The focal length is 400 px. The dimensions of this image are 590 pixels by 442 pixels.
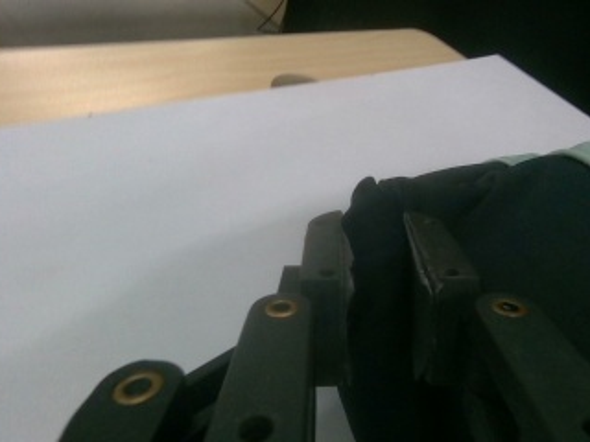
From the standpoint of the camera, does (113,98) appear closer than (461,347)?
No

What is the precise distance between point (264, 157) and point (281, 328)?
15.6 cm

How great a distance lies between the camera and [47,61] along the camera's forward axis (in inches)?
10.20

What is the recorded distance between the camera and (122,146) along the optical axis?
0.643 feet

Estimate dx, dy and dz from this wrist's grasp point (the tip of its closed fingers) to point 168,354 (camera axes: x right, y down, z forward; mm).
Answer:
(-62, 37, 24)

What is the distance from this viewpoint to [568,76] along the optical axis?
2.463 feet

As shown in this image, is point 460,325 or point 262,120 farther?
point 262,120

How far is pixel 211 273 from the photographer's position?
0.160 meters

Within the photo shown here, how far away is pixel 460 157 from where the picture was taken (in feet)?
0.853

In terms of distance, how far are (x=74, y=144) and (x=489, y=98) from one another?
1.035 ft

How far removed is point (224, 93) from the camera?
0.922 feet

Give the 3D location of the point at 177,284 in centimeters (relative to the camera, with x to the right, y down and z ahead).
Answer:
(-4.3, 2.4, 15.4)

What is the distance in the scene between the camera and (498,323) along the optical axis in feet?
0.208

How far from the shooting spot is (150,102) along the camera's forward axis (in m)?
0.255

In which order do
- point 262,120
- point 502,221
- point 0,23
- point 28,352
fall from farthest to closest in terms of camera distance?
point 0,23 > point 262,120 > point 28,352 > point 502,221

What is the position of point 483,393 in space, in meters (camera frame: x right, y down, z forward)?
(0.032, 0.030, 0.065)

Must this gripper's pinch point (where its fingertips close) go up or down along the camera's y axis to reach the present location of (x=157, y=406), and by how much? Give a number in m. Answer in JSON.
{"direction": "down", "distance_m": 0.017}

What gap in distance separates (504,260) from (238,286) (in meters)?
0.098

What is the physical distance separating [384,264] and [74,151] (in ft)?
0.509

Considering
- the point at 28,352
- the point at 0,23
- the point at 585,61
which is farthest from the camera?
the point at 0,23

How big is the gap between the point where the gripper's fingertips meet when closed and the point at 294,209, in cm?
8.5

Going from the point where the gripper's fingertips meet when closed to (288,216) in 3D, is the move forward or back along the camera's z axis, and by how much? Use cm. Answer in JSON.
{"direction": "forward", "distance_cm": 7.7}

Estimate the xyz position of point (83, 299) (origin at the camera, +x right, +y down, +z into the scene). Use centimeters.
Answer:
(-7.1, 2.7, 14.3)

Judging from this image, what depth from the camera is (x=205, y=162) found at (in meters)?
0.201

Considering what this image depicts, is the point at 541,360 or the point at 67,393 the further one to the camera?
the point at 67,393

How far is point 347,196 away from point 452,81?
205mm
